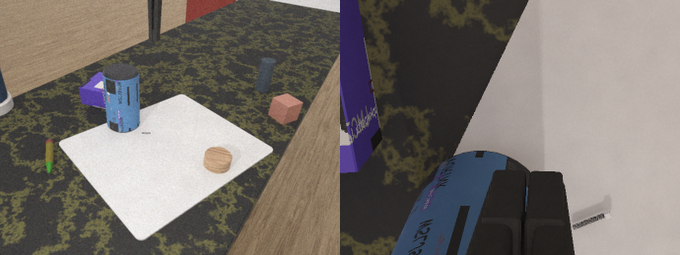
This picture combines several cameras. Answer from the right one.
Give me the depth of point (593,247). Don't use digits.
=> thirty-one centimetres
Roughly how far is the bolt at (592,220) from point (466,221) in the actual scene? Don't use digits.
=> ten centimetres
How far back from the lens is the bolt at (592,220)? Don't use digits.
=> thirty centimetres
How far does the camera sit from point (360,7)? Don't use digits.
=> twenty-seven centimetres
Tell me which of point (466,221) and point (454,132) sits nearer to the lens.
=> point (466,221)
Measure point (672,18) to point (586,94), straight line. Don't use digits.
=> five centimetres
does point (672,18) exceed 50 centimetres in distance from the camera
=> nope
